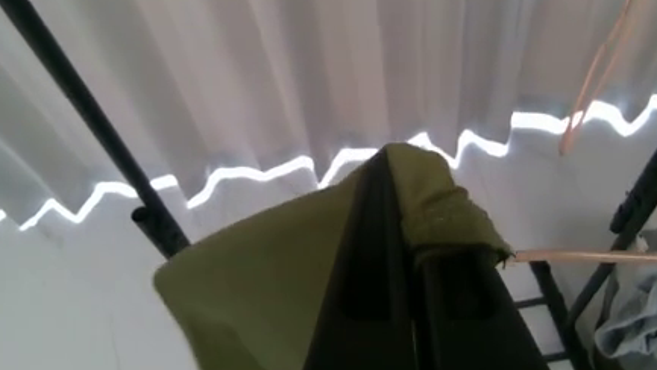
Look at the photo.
So how far away from us is the point at column 492, row 193 in this picture, in metres? Answer in a sentence.

It's about 1.5 m away.

What's the depth of the point at column 621, row 211 in this frame, in metres? Tell me briefly.

0.8 m.

Depth of the point at column 187, row 70 from the viewer, in metres? Tell me briefly.

Approximately 1.3 m.

Given 0.8 m, is the point at column 119, row 120 nearer the camera than that? Yes or no?

no

Please report the distance between the lens and the point at column 46, row 208. In metres, please. Answer in a sentence.

I'd say 1.6 m.

